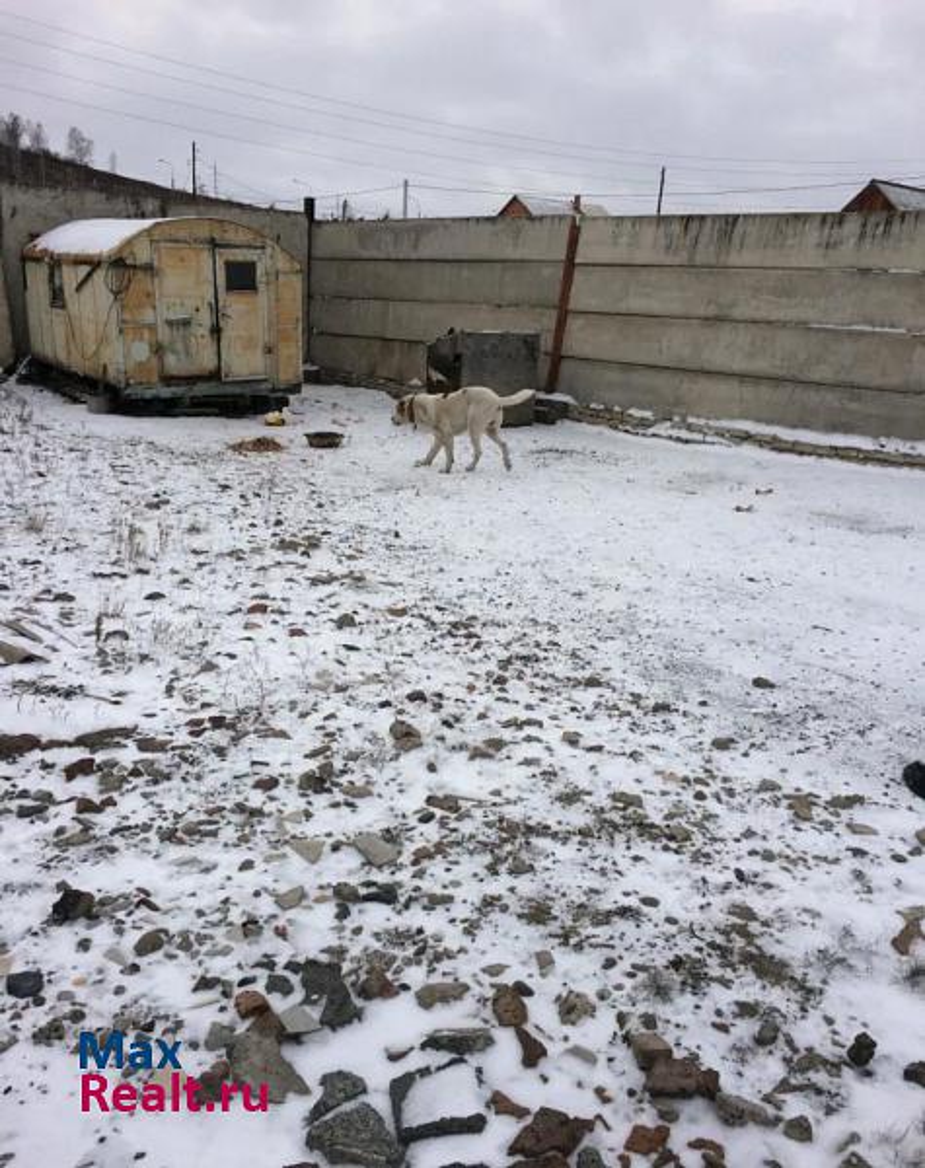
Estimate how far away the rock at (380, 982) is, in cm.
233.0
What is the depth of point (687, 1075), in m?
2.07
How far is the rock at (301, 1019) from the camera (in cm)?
219.1
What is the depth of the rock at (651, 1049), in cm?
216.2
